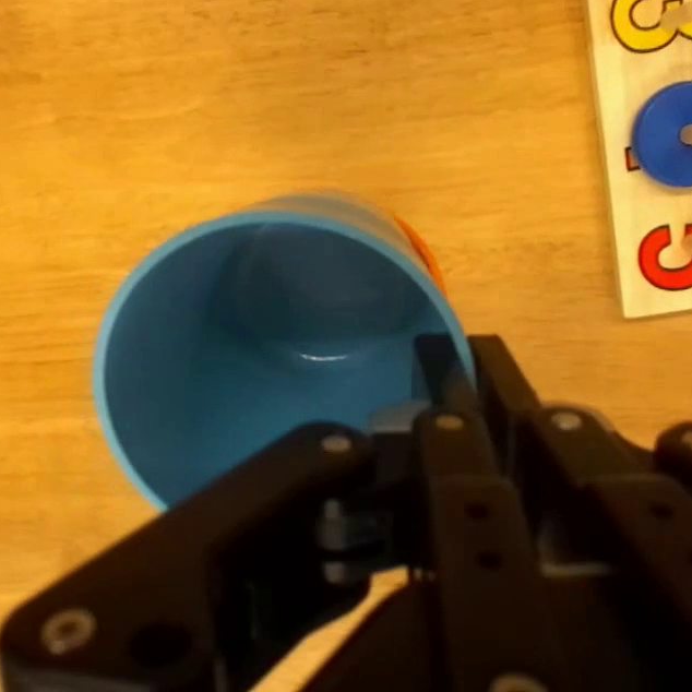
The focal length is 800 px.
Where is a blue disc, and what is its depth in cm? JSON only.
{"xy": [661, 136], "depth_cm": 29.8}
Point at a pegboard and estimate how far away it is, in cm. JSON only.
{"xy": [657, 66], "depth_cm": 29.9}
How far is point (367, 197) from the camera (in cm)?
33.0
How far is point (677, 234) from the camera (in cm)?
30.9
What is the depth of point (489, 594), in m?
0.08
